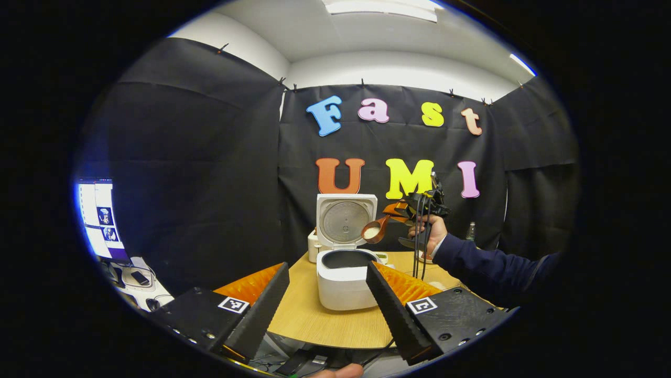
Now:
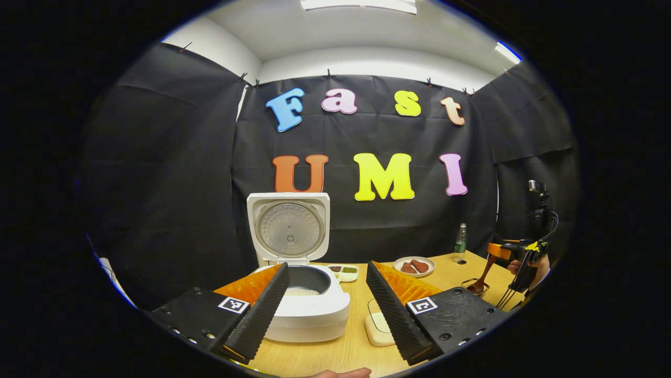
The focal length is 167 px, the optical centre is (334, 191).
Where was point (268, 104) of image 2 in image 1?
[309, 109]
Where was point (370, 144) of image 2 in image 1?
[399, 150]
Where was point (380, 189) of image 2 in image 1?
[407, 190]
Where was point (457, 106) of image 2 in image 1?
[476, 117]
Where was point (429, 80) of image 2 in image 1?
[451, 91]
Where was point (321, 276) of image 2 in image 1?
[366, 257]
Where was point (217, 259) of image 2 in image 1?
[262, 248]
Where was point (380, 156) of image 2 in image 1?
[408, 162]
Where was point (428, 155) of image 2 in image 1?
[448, 161]
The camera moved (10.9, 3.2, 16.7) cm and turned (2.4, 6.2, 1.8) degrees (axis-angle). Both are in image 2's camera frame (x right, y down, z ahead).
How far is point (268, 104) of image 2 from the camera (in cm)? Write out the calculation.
Same point in image 1: (309, 109)
Lens distortion: too large to triangulate
Estimated depth ≈ 90.0 cm
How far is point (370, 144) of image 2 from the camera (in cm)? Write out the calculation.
Same point in image 1: (399, 150)
Lens distortion: too large to triangulate
Estimated depth ≈ 87.1 cm
